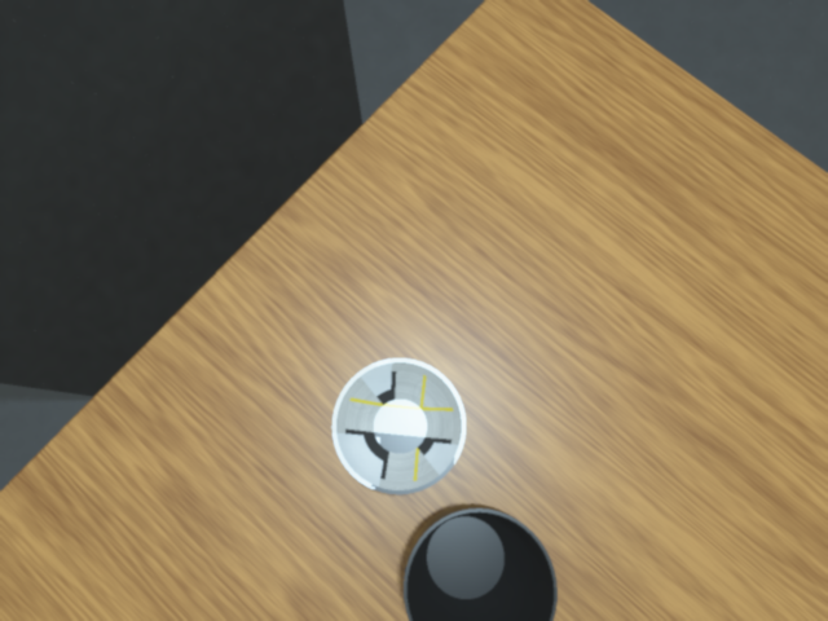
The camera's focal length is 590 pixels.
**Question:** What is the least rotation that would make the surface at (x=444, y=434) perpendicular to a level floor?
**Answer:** Roughly 30°

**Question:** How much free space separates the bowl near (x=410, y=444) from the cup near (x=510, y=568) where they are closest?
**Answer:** Roughly 19 millimetres

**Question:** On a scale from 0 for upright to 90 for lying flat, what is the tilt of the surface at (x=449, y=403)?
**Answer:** Roughly 26°

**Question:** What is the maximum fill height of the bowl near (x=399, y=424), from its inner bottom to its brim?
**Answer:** Roughly 45 millimetres

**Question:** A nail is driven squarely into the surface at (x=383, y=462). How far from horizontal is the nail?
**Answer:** Roughly 31°

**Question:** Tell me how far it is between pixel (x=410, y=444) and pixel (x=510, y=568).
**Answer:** Roughly 119 millimetres

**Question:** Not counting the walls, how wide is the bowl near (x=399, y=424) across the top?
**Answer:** Roughly 93 millimetres

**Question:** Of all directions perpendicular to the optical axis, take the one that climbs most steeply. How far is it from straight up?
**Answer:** Roughly 77°

